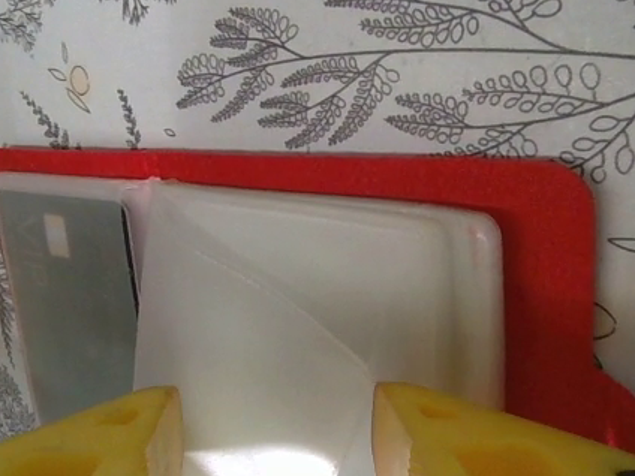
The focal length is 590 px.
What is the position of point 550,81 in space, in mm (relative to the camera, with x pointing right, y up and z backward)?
(31, 21, -80)

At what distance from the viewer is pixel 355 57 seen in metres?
0.095

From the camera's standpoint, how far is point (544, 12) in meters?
0.078

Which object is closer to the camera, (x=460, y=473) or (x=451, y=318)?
(x=460, y=473)

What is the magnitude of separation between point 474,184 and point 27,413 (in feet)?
0.590

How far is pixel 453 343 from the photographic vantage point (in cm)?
9.2

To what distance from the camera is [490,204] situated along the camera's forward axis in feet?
0.287

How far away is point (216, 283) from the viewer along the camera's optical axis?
0.116 meters

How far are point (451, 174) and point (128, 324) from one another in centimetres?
8.4

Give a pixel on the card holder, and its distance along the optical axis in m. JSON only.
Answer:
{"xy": [545, 265], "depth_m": 0.084}

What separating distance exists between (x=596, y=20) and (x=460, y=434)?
0.055 metres

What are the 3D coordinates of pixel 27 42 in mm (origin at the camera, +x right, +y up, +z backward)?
(-77, 52, -145)

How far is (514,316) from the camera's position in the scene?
0.089 meters

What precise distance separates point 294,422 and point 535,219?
0.059m

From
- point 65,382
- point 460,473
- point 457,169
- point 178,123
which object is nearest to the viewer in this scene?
point 460,473

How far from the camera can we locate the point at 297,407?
0.366 ft

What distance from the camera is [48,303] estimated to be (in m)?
0.153

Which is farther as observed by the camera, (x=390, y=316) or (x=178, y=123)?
(x=178, y=123)
